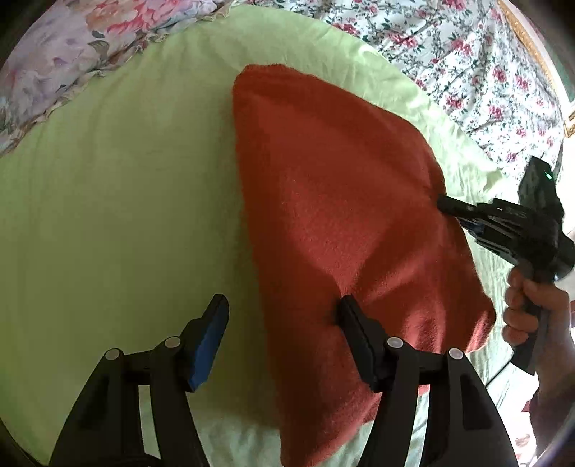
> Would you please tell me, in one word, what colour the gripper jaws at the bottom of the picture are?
Black
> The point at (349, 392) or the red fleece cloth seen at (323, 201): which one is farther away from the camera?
the red fleece cloth seen at (323, 201)
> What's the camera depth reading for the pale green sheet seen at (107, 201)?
5.0 inches
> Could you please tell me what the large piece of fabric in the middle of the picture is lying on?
It is lying on a light green sheet.
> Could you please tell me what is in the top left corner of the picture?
It is a piece of fabric with a floral pattern.
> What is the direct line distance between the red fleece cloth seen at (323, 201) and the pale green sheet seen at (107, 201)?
6.2 inches
